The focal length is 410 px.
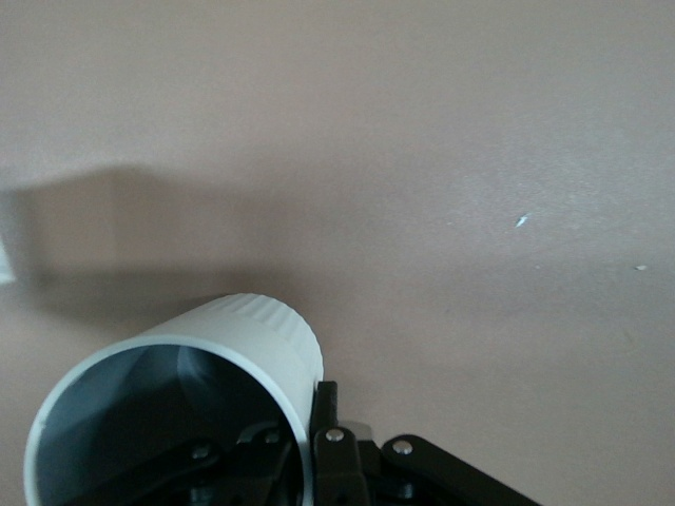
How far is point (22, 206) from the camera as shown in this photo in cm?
22.8

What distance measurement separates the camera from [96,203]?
0.744 feet

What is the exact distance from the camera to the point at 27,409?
233 millimetres

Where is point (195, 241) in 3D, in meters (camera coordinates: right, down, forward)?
(-0.080, -0.007, 0.226)

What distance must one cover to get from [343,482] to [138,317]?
0.180 meters

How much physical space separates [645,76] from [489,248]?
0.124 m

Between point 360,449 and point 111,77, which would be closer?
point 360,449

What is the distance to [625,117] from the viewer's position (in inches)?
8.66

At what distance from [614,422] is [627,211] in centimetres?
11.8

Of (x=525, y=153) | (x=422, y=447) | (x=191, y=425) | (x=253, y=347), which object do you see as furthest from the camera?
(x=525, y=153)

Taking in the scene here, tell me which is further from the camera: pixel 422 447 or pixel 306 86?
pixel 306 86

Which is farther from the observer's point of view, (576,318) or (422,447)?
(576,318)

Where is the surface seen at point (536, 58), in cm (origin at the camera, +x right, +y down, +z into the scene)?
(10.7, -10.7, 22.1)

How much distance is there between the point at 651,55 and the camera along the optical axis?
218 millimetres

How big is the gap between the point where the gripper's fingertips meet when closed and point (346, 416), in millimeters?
74

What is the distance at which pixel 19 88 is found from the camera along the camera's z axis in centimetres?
22.6

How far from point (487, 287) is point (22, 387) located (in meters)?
0.271

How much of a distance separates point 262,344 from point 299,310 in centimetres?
8.0

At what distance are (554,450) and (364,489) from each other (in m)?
0.192

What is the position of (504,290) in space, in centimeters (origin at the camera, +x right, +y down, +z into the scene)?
(9.1, 2.0, 22.6)

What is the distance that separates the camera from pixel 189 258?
22.7 cm

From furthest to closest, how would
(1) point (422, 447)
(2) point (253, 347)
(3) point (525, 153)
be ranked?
(3) point (525, 153)
(2) point (253, 347)
(1) point (422, 447)

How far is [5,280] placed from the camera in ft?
0.755

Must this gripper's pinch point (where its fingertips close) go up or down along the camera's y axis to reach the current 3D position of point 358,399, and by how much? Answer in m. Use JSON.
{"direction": "down", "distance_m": 0.022}

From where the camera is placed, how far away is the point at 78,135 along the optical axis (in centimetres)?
22.6

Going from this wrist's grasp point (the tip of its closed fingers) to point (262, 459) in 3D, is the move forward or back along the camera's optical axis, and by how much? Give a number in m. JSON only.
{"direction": "back", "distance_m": 0.058}

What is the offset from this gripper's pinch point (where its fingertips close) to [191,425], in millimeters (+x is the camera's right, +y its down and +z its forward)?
(-61, 23, 32)
